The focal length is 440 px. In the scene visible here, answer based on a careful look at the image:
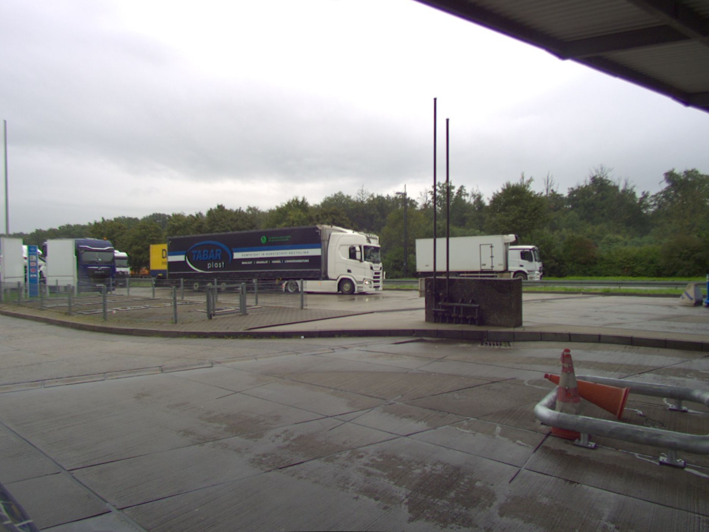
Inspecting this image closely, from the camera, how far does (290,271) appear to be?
27.1 m

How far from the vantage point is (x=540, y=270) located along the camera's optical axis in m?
34.8

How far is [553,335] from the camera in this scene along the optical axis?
350 inches

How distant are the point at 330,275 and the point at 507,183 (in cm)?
2763

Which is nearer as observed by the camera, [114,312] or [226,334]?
[226,334]

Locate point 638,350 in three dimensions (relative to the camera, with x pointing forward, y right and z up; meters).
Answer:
(7.71, 4.82, -1.40)

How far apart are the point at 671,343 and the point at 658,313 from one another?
273 inches

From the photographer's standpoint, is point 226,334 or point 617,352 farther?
point 226,334

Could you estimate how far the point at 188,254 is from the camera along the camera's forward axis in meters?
31.3

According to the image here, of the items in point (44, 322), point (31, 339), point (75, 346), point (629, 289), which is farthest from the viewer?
point (629, 289)

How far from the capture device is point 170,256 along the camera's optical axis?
106ft

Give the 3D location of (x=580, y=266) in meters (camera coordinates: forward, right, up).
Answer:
(41.21, 20.58, -0.03)

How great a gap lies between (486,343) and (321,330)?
348cm

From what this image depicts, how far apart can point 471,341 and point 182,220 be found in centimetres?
6099

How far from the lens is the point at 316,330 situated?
31.9 ft

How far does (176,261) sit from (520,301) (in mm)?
27497

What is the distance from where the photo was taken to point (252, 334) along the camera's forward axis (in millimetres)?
9510

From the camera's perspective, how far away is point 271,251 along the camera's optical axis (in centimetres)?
2780

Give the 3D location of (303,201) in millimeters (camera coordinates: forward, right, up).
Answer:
(56824, -6597, 8139)

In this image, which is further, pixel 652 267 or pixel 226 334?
pixel 652 267

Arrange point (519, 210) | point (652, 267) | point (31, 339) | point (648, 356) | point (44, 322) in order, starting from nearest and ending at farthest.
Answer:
1. point (648, 356)
2. point (31, 339)
3. point (44, 322)
4. point (652, 267)
5. point (519, 210)

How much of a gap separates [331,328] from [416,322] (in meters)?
2.36

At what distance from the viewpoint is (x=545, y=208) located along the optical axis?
43.4 meters
